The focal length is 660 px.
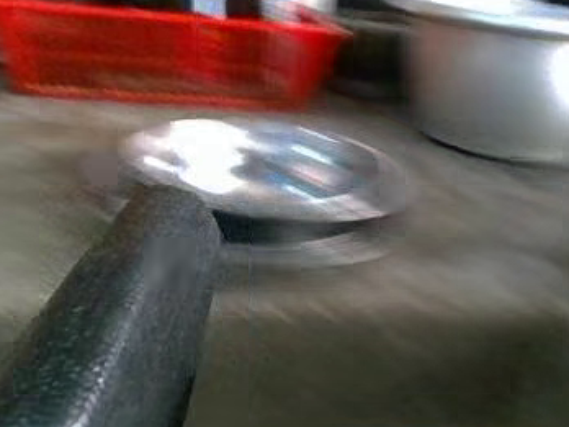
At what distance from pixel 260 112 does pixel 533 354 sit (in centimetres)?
37.0

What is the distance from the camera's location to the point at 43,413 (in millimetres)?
58

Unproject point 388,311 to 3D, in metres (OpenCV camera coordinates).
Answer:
(0.049, 0.046, 0.313)

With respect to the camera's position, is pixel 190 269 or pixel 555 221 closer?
pixel 190 269

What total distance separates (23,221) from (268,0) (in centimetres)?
32.8

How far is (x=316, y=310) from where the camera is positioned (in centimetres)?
30.9

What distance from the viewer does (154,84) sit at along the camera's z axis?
609 mm

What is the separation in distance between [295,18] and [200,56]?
0.334ft

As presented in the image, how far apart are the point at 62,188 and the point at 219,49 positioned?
0.772 ft

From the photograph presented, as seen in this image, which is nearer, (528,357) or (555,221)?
(528,357)

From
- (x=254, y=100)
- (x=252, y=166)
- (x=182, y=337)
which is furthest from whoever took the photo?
(x=254, y=100)

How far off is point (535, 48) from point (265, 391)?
1.107ft

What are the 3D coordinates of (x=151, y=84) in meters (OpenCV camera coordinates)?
(-0.120, -0.118, 0.609)

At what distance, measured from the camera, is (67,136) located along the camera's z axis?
50.4cm

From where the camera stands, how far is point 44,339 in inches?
2.55

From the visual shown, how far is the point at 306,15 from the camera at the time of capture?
64.8 centimetres

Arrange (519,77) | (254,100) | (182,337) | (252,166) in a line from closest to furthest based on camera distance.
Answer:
1. (182,337)
2. (252,166)
3. (519,77)
4. (254,100)

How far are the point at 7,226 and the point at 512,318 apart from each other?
26.0 cm

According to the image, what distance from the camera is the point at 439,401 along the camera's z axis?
1.103 ft

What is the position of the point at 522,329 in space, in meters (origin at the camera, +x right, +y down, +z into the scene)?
(0.118, 0.057, 0.324)

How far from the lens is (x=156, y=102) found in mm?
612

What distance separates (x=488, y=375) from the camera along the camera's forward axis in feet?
1.09
